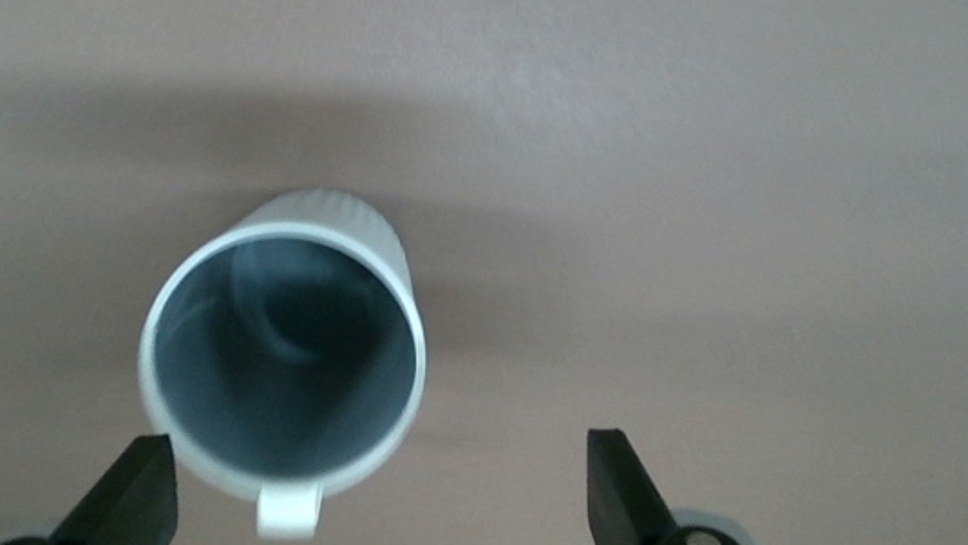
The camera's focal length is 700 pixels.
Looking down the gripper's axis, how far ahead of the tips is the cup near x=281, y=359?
approx. 0.127 metres
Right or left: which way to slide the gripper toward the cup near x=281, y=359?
left
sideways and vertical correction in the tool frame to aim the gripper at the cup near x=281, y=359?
0.049 metres left, 0.026 metres down
